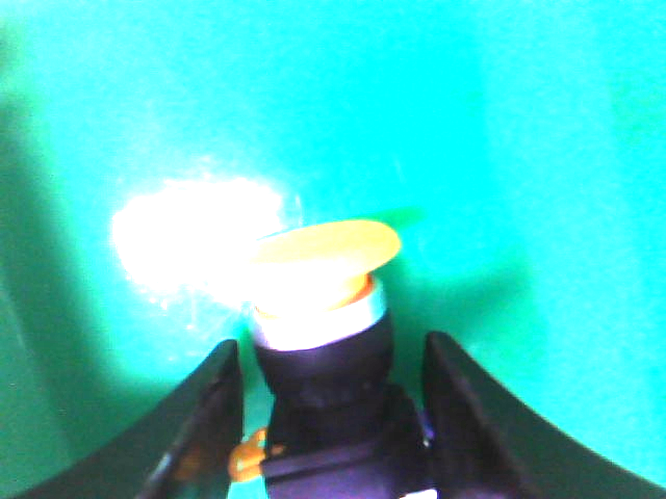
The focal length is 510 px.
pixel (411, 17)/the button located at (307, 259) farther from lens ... pixel (411, 17)
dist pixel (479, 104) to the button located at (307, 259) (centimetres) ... 6.1
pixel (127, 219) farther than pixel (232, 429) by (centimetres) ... 4.8
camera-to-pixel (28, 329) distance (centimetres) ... 12.5
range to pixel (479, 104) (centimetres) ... 12.2
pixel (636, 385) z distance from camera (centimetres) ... 12.9
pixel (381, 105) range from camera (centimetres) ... 12.3
